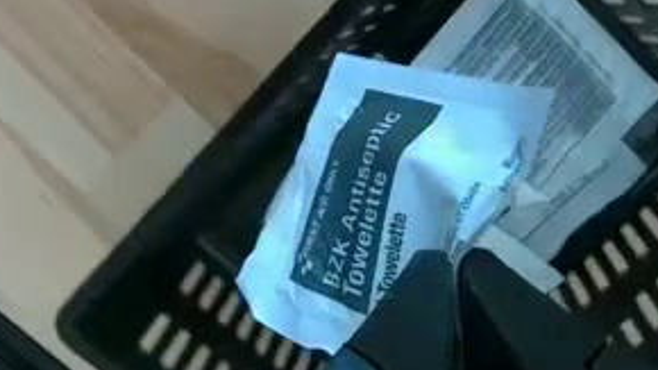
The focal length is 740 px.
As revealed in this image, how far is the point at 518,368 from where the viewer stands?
0.241 ft

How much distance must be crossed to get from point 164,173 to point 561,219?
0.115 m

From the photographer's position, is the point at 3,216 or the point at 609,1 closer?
the point at 609,1

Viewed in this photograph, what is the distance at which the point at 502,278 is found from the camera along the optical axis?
3.69 inches

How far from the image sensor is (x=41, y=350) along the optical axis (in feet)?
0.817

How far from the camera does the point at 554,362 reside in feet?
0.234

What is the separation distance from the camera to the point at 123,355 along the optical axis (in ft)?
0.613

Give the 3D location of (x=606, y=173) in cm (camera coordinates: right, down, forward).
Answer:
(7.8, -0.3, 20.2)

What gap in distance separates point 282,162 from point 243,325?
0.160 ft

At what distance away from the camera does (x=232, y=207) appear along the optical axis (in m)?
0.219

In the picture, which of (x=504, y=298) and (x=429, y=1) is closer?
(x=504, y=298)

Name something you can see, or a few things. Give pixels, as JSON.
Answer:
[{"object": "white antiseptic towelette packet", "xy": [382, 203]}]

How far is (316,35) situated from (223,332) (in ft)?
0.325

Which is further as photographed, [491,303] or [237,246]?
[237,246]

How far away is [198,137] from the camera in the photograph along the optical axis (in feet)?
0.705

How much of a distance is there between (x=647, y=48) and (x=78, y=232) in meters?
0.171

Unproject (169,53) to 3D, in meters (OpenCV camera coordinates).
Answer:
(-0.043, -0.036, 0.207)

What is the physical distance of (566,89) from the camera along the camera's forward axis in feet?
0.639
